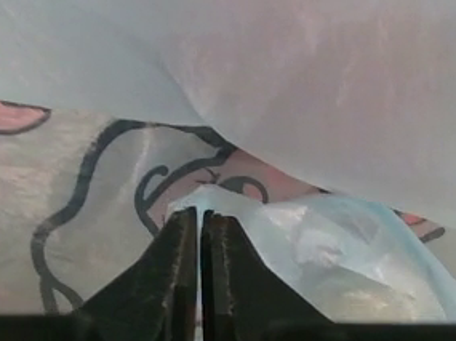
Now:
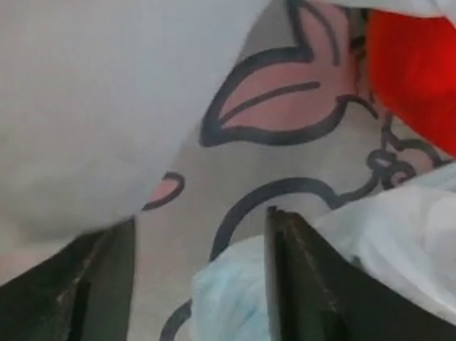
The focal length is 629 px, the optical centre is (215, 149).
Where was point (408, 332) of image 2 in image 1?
on the gripper
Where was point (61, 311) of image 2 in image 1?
on the gripper
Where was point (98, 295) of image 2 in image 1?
on the gripper
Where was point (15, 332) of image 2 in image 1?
on the gripper
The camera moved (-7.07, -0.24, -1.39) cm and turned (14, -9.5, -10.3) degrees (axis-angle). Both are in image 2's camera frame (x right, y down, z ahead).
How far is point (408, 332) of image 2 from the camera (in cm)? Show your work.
Match in image 1: it moves with the camera, so can't triangulate
Depth ≈ 7.8 cm
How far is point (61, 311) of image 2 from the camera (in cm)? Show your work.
Match in image 1: it moves with the camera, so can't triangulate
Depth ≈ 8.5 cm
